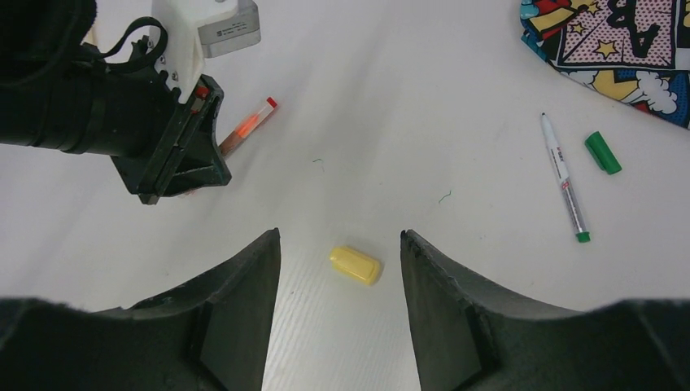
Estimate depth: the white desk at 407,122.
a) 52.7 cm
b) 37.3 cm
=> b
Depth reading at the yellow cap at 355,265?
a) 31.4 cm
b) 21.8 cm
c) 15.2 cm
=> a
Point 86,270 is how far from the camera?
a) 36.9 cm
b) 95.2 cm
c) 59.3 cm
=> a
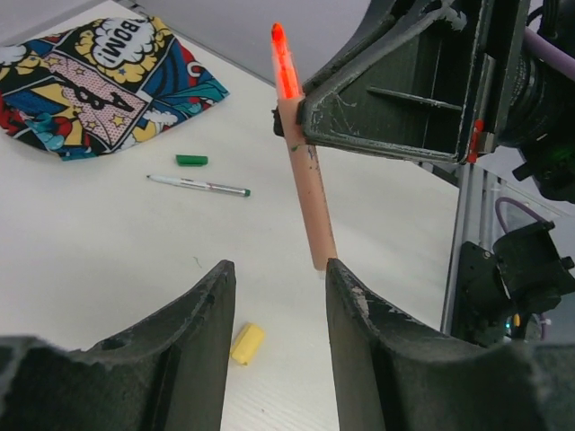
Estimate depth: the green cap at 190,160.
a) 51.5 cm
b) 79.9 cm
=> a
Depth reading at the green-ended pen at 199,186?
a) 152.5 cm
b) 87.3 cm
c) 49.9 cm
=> c
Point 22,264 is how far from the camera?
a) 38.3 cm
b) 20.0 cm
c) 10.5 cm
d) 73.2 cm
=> a
